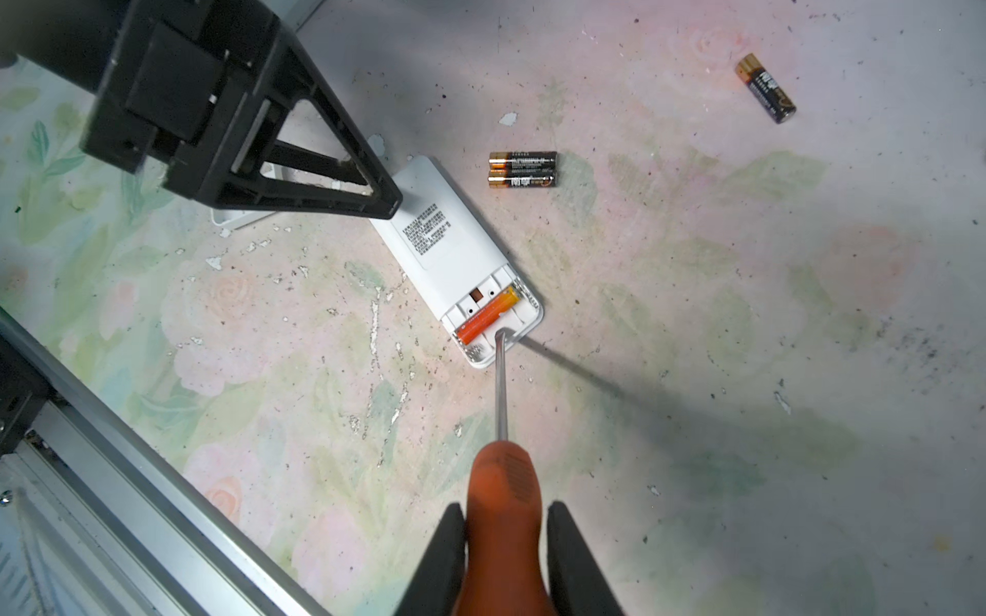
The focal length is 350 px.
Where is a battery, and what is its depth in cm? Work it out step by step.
Position in the image: (751, 71)
Endpoints: (741, 59), (789, 118)
Apparent size = sqrt((789 - 741)^2 + (118 - 59)^2) = 76 px
Physical size ≈ 4.5 cm
Distance = focal length * physical size / apparent size = 350 * 4.5 / 76 = 20.7 cm
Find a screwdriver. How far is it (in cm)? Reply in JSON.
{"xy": [501, 584], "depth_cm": 7.0}
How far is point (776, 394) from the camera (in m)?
0.18
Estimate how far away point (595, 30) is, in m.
0.24
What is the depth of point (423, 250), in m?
0.21
